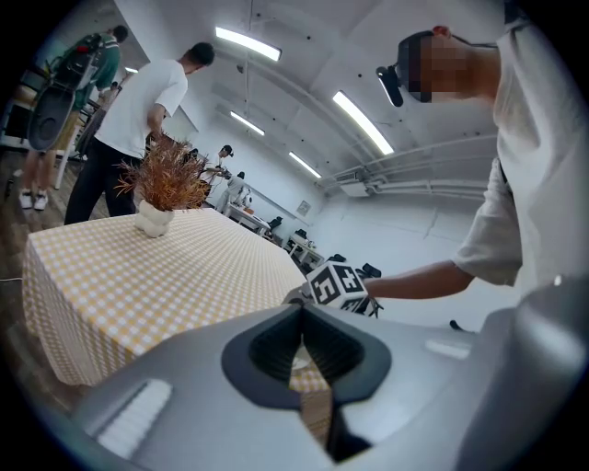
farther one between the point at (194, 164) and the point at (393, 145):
point at (393, 145)
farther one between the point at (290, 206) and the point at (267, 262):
point at (290, 206)
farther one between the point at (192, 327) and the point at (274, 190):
point at (274, 190)
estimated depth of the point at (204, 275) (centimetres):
31.5
